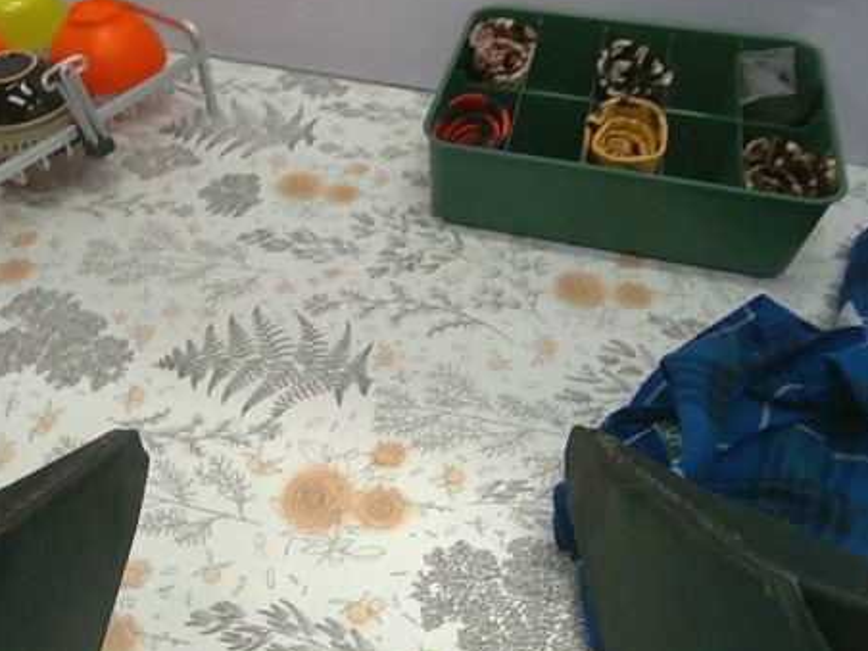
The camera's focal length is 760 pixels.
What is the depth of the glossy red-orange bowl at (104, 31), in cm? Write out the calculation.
Real size ≈ 8.7 cm
Opposite edges: (68, 13), (145, 79)
Size in pixels = √((145 - 68)² + (79 - 13)²) = 101 px
Distance = focal length × real size / size in pixels = 760 × 8.7 / 101 = 65.5 cm
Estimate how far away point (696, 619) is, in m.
0.09
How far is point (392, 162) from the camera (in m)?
0.69
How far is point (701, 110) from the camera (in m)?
0.71
